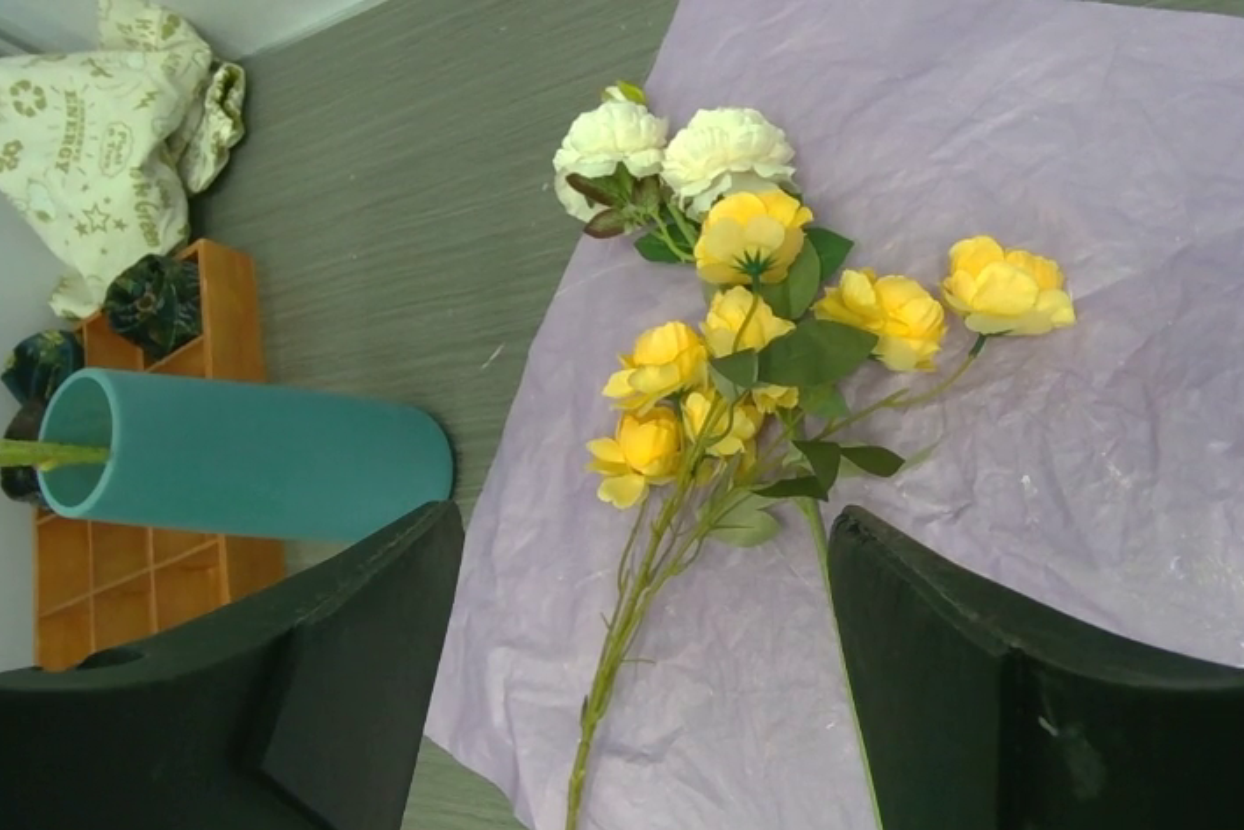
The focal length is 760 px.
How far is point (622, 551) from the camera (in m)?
0.451
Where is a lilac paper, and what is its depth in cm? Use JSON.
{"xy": [1162, 478], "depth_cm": 31.8}
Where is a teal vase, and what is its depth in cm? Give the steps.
Position in the image: (257, 460)
Endpoints: (239, 534), (253, 385)
Size in pixels = √((253 − 239)² + (534 − 385)²) = 150 px
Actual size ≈ 8.1 cm
Distance = focal length × actual size / size in pixels = 760 × 8.1 / 150 = 41.0 cm
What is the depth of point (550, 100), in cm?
53.6
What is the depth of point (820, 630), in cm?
39.0
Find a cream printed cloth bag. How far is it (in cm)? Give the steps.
Position in the image: (97, 132)
Endpoints: (10, 197), (221, 65)
Size in pixels = √((221 − 10)² + (197 − 65)²) = 249 px
Actual size ≈ 21.8 cm
Distance = focal length × actual size / size in pixels = 760 × 21.8 / 249 = 66.5 cm
